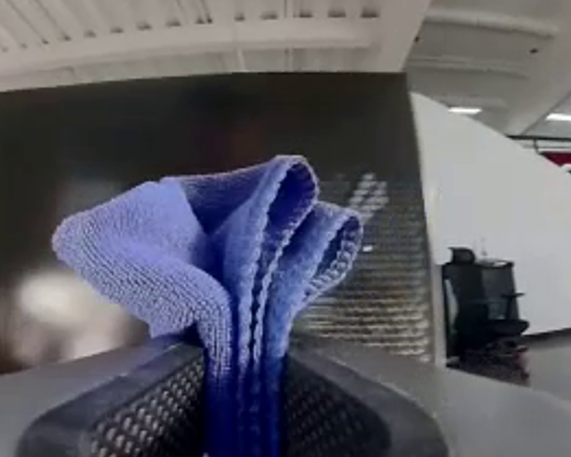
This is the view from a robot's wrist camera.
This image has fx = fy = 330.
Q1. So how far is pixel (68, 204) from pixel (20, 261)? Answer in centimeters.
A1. 5.1 cm

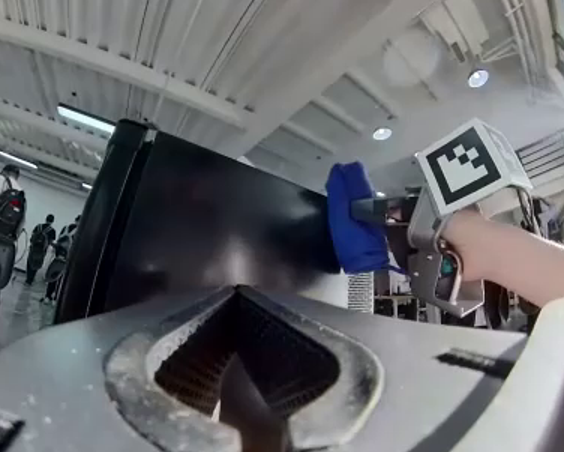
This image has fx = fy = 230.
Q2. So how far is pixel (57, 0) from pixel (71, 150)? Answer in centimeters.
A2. 315.8 cm

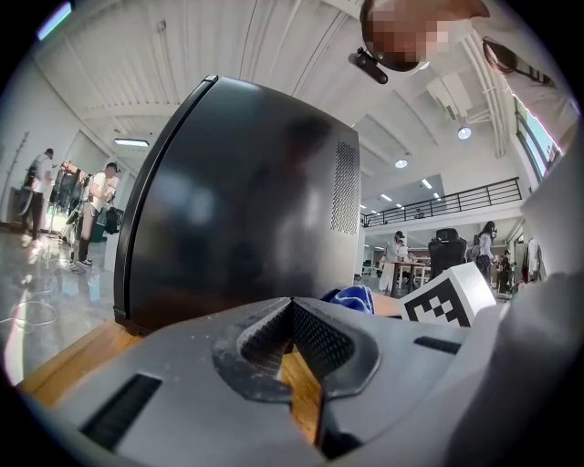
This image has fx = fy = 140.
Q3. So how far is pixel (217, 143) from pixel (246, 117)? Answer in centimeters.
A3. 7.8 cm

